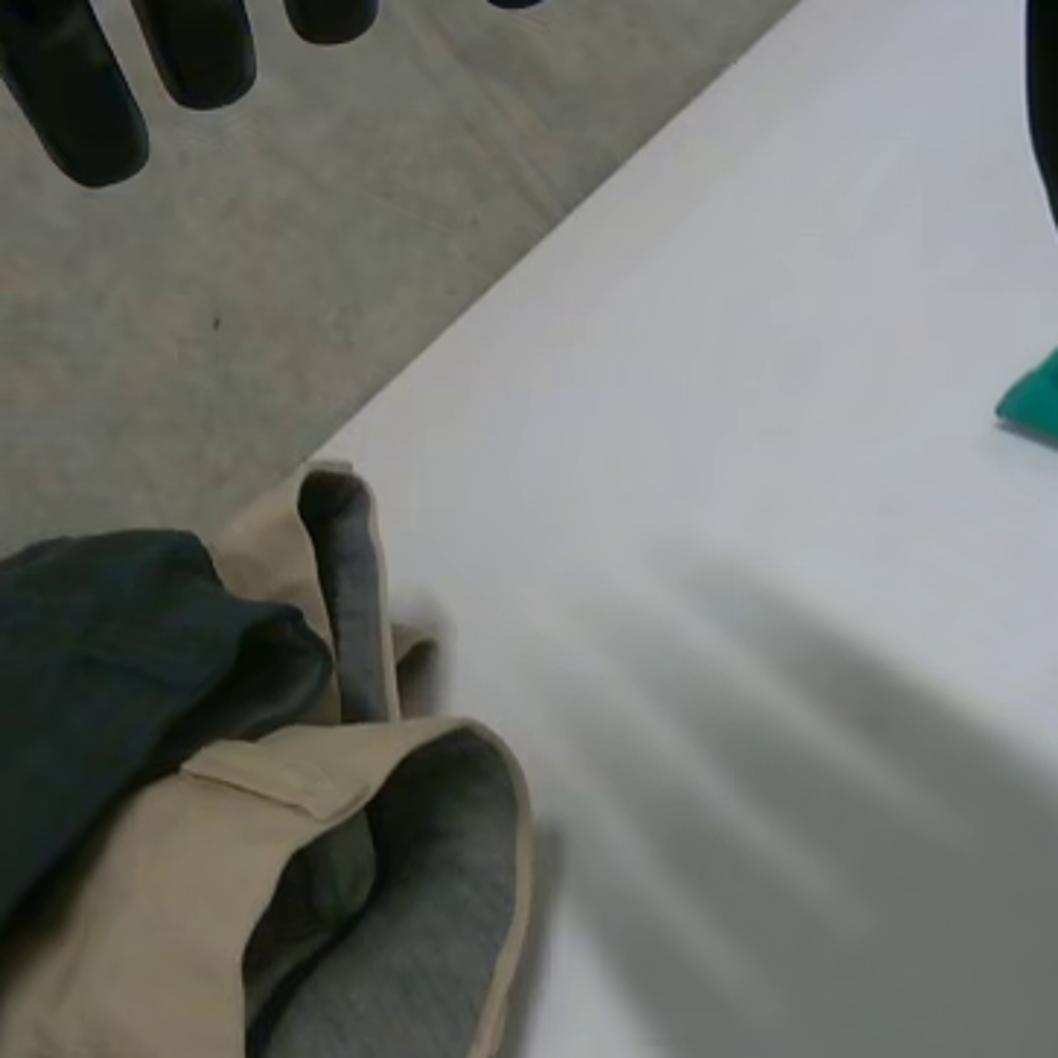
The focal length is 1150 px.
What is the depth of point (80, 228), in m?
0.655
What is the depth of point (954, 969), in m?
0.205
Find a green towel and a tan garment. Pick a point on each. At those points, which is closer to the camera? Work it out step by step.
Green towel: pixel (1050, 403), depth: about 29.5 cm
Tan garment: pixel (278, 948), depth: about 26.0 cm
Comparison: 26.0 < 29.5
Answer: tan garment
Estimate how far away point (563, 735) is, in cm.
32.5
